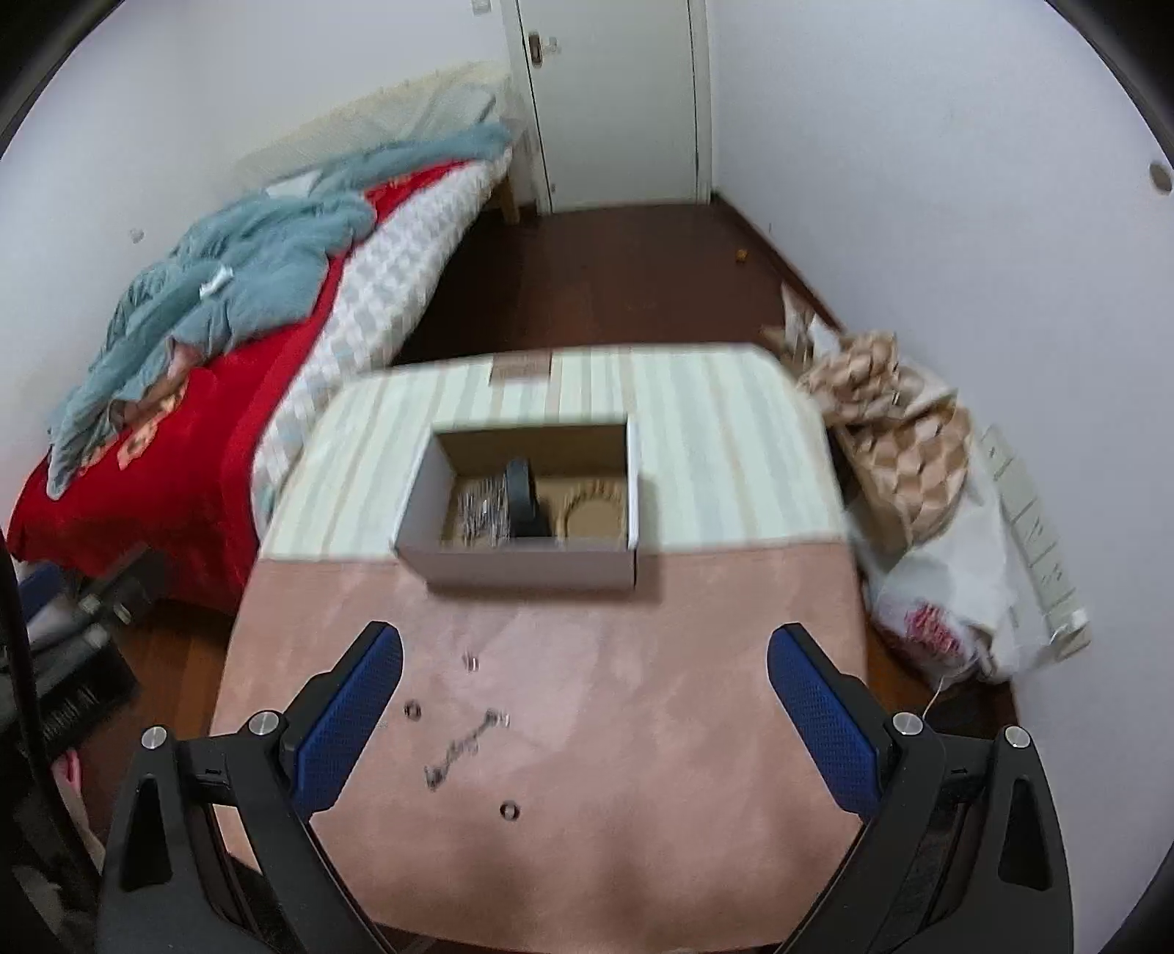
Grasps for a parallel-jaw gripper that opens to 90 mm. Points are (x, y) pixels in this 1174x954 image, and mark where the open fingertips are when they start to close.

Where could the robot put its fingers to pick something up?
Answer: [[503, 594], [506, 541]]

